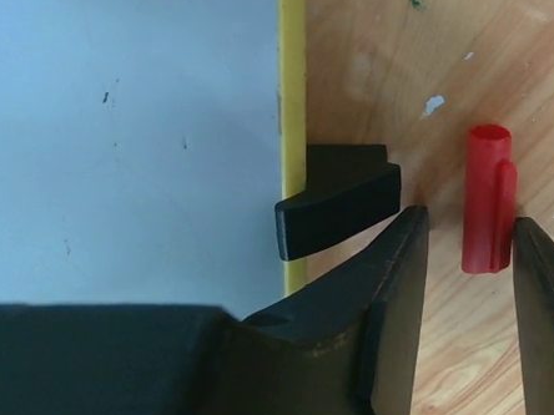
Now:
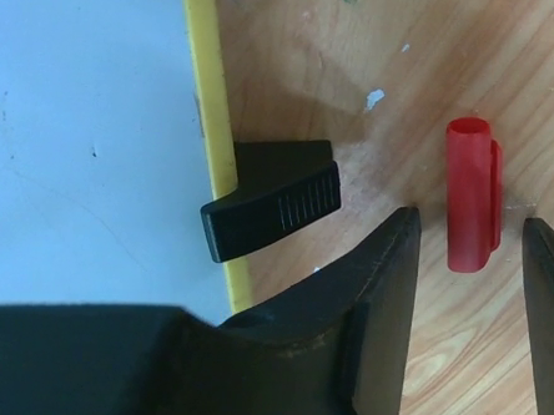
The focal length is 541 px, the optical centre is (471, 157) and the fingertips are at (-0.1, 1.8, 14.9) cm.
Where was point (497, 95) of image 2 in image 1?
out of view
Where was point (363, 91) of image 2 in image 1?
[423, 97]
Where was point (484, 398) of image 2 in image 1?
[514, 411]
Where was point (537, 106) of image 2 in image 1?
out of view
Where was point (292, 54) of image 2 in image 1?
[356, 57]
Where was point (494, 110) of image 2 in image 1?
[551, 119]
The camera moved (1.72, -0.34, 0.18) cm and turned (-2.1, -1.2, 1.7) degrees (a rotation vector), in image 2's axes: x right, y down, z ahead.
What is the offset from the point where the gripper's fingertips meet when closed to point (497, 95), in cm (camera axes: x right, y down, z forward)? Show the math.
Match in image 1: out of view, so can't triangulate
Depth ≈ 13.4 cm
Right of the camera = (x - centre x) * depth / focal length = (497 - 471) * 13.4 / 541 = 0.6 cm
Down from the camera = (y - centre y) * depth / focal length = (95 - 157) * 13.4 / 541 = -1.5 cm
From the fingertips = (right, down, depth) - fingertips = (0.6, -1.5, 13.4) - (-0.1, 1.8, 14.9) = (0.7, -3.3, -1.5) cm
Would the fingertips close on that exact spot? no
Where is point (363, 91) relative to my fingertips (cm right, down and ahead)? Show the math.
Match in image 1: (423, 97)
Lens distortion: small
Corrected for the turn = (423, 97) rotated by (2.1, 1.2, -1.7) degrees = (432, 78)
Shift in x = 432 - 363 = 69 px
Pixels from centre = 432 - 471 = -39 px
Depth = (focal length * move right - pixels from centre * move ahead) / shift = (541 * 1.72 - (-39) * 0.18) / 69 = (930.52 - (-7.02)) / 69 = 937.54 / 69 = 13.6 cm
Right of the camera = (x - centre x) * depth / focal length = (363 - 471) * 13.6 / 541 = -2.7 cm
Down from the camera = (y - centre y) * depth / focal length = (91 - 157) * 13.6 / 541 = -1.7 cm
From the fingertips = (right, down, depth) - fingertips = (-2.7, -1.7, 13.6) - (-0.1, 1.8, 14.9) = (-2.6, -3.5, -1.3) cm
Would the fingertips close on that exact spot? no
